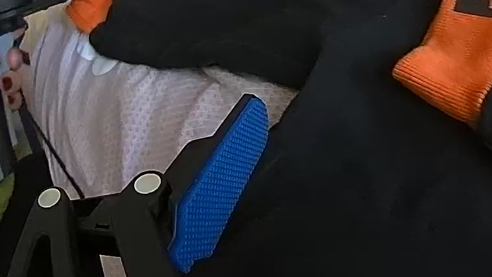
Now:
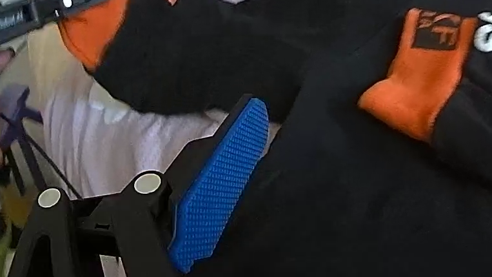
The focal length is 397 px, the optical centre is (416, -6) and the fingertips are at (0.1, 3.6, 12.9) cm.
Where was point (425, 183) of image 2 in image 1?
[465, 173]
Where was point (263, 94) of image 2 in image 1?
[275, 53]
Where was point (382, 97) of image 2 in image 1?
[420, 67]
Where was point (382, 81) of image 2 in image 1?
[420, 47]
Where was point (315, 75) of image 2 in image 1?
[338, 35]
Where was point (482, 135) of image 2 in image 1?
out of view
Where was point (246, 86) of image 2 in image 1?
[254, 46]
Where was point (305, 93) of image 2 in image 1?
[325, 56]
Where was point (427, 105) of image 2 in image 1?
[474, 81]
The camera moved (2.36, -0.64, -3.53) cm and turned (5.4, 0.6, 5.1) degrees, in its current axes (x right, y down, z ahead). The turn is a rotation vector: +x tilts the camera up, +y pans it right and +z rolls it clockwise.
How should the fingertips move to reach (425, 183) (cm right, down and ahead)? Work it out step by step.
Same point in image 1: (465, 173)
Lens distortion: too large to triangulate
Depth by eye ≈ 19.3 cm
Right of the camera ≈ 0.5 cm
Down from the camera ≈ 10.0 cm
Offset = (right, down, depth) − fingertips = (0.5, 10.0, 19.3) − (0.1, 3.6, 12.9) = (0.4, 6.4, 6.4) cm
Between the fingers? no
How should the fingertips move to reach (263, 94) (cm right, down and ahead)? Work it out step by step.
Same point in image 1: (275, 53)
Lens distortion: too large to triangulate
Depth by eye ≈ 24.5 cm
Right of the camera ≈ -10.2 cm
Down from the camera ≈ 6.7 cm
Offset = (right, down, depth) − fingertips = (-10.2, 6.7, 24.5) − (0.1, 3.6, 12.9) = (-10.3, 3.1, 11.6) cm
Between the fingers? no
